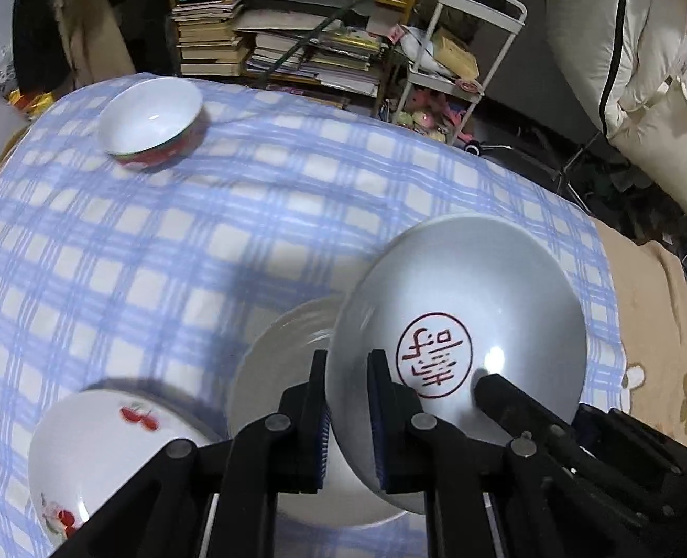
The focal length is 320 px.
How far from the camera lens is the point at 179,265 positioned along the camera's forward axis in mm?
228

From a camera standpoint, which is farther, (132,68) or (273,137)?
(132,68)

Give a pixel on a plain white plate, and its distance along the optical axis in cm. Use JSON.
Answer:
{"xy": [276, 356], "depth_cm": 16.3}

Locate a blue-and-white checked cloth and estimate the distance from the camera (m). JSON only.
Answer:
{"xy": [197, 251], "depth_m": 0.237}

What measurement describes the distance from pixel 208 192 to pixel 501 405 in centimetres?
26.6

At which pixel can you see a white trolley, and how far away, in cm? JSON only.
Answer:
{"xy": [459, 41], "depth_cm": 63.6}

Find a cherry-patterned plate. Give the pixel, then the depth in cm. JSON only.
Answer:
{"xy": [108, 439], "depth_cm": 16.3}

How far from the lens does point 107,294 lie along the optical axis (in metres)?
0.21

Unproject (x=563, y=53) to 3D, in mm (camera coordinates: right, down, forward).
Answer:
(498, -516, 468)

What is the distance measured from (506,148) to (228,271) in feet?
3.33

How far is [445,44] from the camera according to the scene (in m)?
0.58

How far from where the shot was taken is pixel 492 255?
13.4cm

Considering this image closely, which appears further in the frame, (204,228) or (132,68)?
(132,68)

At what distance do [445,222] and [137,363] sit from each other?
8.73 inches

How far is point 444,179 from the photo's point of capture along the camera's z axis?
32.5cm

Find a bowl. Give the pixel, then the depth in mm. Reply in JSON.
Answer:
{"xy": [153, 122], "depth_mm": 273}

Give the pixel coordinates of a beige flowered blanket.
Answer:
[669,335]

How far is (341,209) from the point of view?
274 millimetres

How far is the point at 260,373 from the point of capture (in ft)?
0.52

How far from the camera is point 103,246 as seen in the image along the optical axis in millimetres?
224

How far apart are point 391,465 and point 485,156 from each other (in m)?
1.16

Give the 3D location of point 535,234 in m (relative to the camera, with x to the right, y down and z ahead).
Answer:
(0.220, -0.051, 0.322)

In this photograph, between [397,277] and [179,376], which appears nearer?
[397,277]
